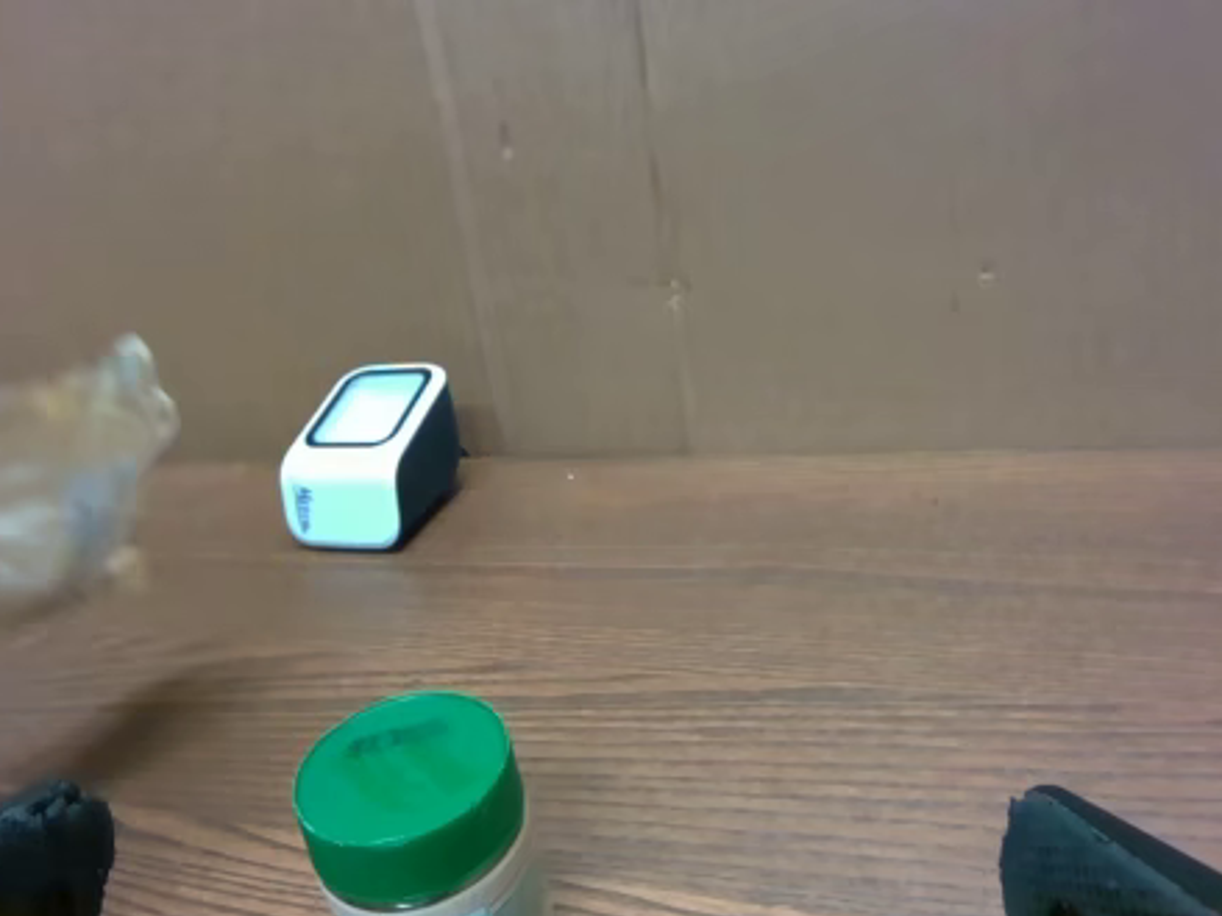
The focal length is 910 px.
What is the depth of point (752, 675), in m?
0.41
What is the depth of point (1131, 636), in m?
0.39
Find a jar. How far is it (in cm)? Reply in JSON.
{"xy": [410, 794], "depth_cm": 25.5}
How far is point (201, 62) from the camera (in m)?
0.65
